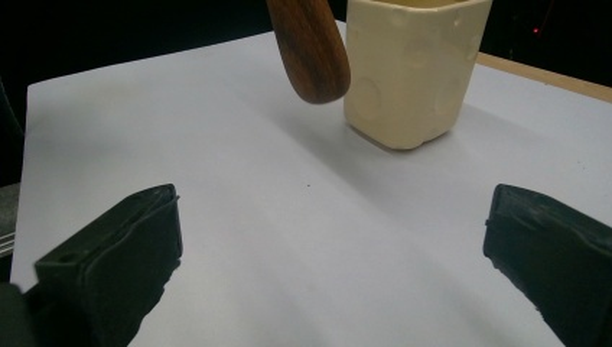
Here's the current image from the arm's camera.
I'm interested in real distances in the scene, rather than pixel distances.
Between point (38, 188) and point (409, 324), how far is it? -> 28.4 cm.
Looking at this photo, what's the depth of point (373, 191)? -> 22.6 cm.
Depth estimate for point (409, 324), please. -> 15.2 cm.
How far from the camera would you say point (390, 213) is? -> 20.9 cm.
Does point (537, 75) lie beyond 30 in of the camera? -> Nope.
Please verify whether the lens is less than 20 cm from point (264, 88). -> Nope.
